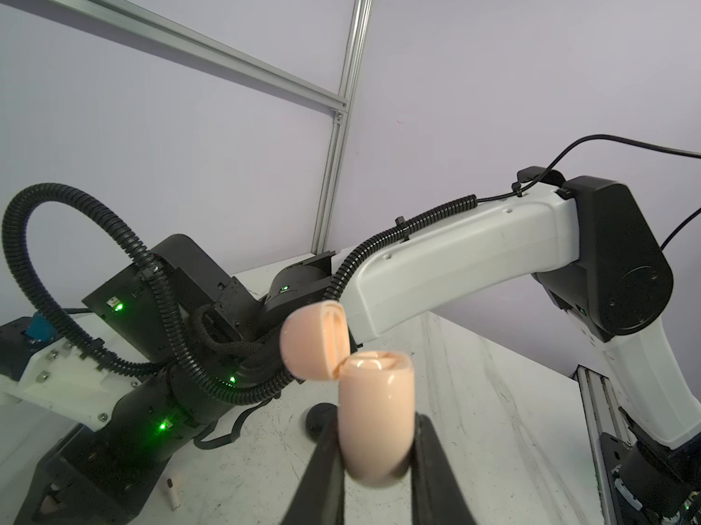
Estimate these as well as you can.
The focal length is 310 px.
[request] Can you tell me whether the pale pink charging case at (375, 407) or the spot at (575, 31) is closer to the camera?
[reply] pale pink charging case at (375, 407)
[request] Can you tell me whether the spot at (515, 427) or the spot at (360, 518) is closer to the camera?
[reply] spot at (360, 518)
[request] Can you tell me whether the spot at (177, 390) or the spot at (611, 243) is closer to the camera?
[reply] spot at (611, 243)
